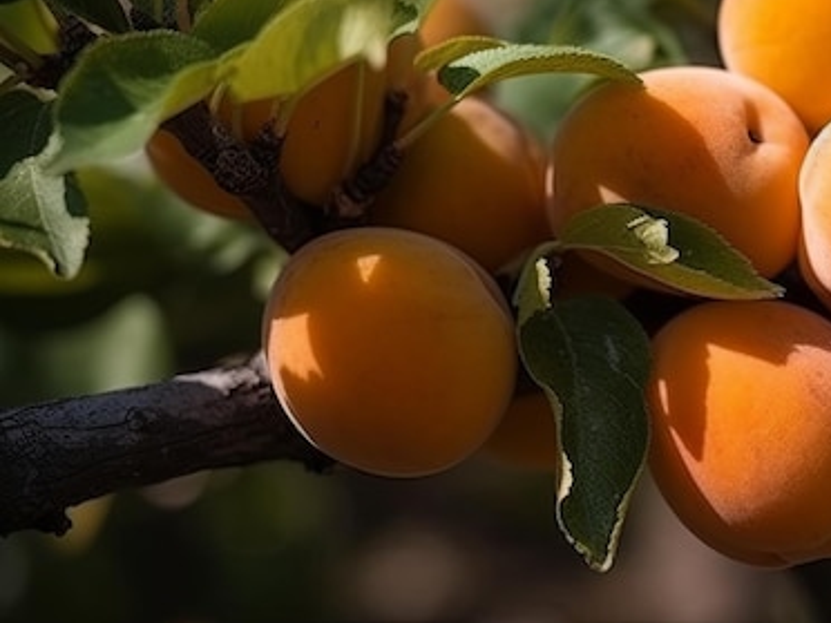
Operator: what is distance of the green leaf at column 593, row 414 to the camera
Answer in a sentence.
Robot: The green leaf at column 593, row 414 sits 0.470 meters from the camera.
